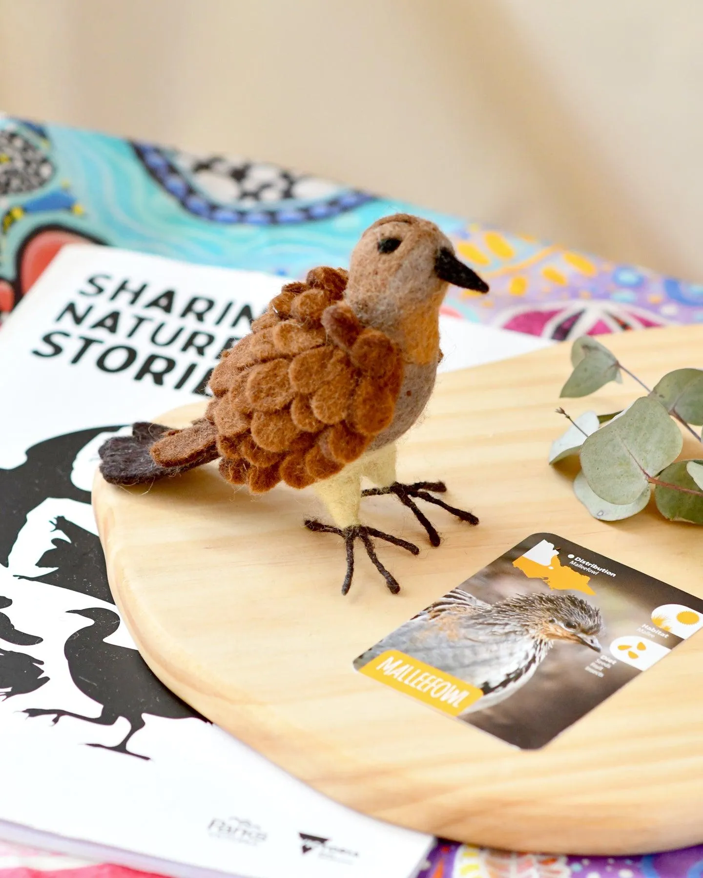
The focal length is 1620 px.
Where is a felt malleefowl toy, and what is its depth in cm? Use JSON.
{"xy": [324, 387], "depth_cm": 50.9}
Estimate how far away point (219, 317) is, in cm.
75.0
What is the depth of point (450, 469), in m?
0.61
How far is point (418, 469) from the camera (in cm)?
60.9
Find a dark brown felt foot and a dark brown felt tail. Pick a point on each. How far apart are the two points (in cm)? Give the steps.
Dark brown felt foot: at (427, 498), depth ≈ 57.5 cm
Dark brown felt tail: at (156, 452), depth ≈ 56.9 cm
Difference across the image ≈ 9.7 cm
Depth difference = 57.5 - 56.9 = 0.6 cm
Straight-line distance = √(difference across the image² + depth difference²) = √(9.7² + 0.6²) = 9.7 cm
